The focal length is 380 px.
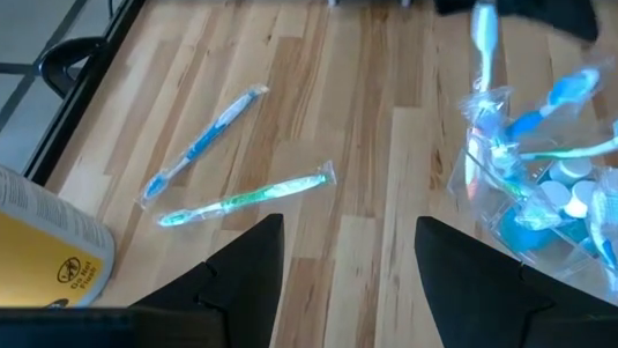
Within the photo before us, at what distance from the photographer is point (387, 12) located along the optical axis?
52.4 cm

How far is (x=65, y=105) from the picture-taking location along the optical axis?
1.618 ft

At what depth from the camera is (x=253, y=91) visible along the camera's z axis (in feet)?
1.591

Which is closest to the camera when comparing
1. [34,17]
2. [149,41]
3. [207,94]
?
[207,94]

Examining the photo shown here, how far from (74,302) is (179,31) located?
392mm

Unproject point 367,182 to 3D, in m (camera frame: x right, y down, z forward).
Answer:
(0.064, 0.009, 0.404)

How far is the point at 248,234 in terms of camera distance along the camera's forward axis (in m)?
0.091

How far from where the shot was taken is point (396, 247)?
367 millimetres

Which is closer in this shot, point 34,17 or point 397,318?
point 397,318

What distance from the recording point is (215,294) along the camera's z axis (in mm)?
63

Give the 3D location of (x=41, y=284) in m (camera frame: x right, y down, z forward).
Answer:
(-0.228, 0.094, 0.319)

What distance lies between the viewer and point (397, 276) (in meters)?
0.354

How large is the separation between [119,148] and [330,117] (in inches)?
10.50

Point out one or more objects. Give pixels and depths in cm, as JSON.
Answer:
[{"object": "upright toothbrush", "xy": [483, 26], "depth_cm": 25.0}, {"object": "white lid", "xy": [571, 171], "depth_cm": 27.8}]

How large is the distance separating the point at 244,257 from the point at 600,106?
0.483 m

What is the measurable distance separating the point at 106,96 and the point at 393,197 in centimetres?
40.8

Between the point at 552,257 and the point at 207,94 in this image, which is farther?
the point at 207,94

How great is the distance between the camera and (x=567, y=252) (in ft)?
1.116
